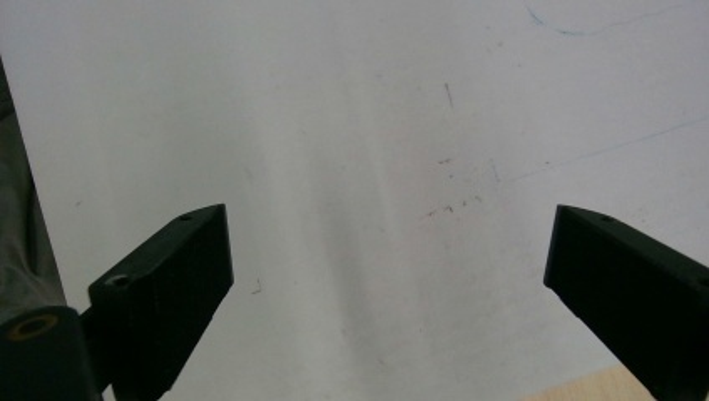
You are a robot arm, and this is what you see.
[request] Measure how much further back pixel (540, 22) is relative to pixel (581, 218). Answer in centimetres.
[reply] 13.4
[request] So which is further, the white sheet @ (350, 126) or pixel (117, 368)?
[reply] white sheet @ (350, 126)
[request] Quick one: depth of pixel (535, 340) in centimetres?
[reply] 20.8
[request] How much distance separates the camera from pixel (544, 37) in centimetres?
[reply] 21.9
[request] Tell me how far into the scene pixel (273, 231) sits, measured from the camera. Answer in centimetres.
[reply] 20.4
